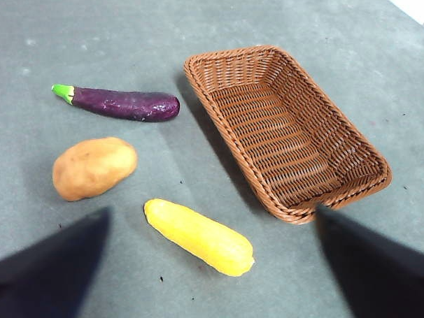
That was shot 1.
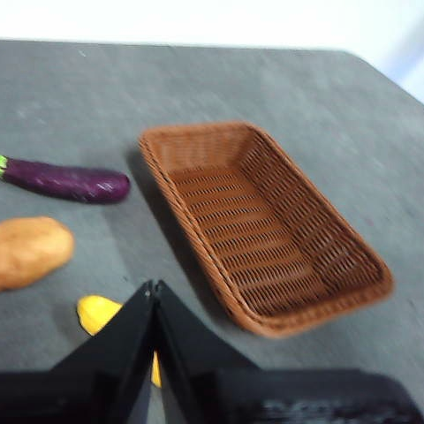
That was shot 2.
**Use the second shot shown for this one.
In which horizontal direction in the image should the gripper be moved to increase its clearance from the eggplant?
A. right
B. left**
A

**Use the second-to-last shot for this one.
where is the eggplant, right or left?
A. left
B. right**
A

